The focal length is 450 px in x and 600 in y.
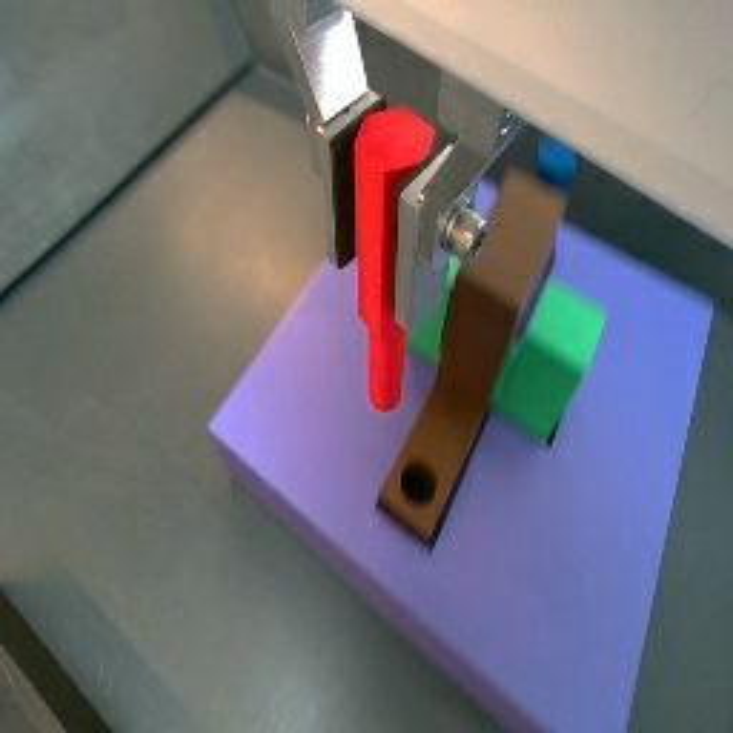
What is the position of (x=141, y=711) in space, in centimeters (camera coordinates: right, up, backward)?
(-11.7, -14.1, -24.0)

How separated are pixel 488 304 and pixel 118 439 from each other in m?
0.26

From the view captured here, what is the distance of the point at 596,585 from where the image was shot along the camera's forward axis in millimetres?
215

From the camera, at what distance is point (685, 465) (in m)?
0.30

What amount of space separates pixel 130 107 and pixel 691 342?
47.4 cm

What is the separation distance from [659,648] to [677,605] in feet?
0.08

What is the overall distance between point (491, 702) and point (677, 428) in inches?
6.08

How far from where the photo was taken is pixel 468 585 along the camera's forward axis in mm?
215

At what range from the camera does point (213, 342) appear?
13.38 inches

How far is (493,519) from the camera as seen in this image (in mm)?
229

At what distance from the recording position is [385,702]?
0.24 metres

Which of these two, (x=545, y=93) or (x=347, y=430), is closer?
(x=545, y=93)

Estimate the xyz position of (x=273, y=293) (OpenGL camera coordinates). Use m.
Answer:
(-0.068, 0.044, -0.359)

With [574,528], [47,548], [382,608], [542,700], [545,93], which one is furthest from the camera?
[47,548]

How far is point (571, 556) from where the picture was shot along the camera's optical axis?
0.22 meters

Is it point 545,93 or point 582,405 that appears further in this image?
point 582,405

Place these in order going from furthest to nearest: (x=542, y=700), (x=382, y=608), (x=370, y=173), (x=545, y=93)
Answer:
(x=382, y=608) → (x=542, y=700) → (x=370, y=173) → (x=545, y=93)

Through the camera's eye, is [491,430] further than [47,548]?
No

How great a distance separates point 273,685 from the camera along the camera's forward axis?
0.804ft

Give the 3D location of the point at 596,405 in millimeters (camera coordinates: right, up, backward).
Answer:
(138, -17, -256)

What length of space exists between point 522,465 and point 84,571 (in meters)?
0.26

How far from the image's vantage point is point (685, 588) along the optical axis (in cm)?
26.6

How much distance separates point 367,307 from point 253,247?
0.818 ft
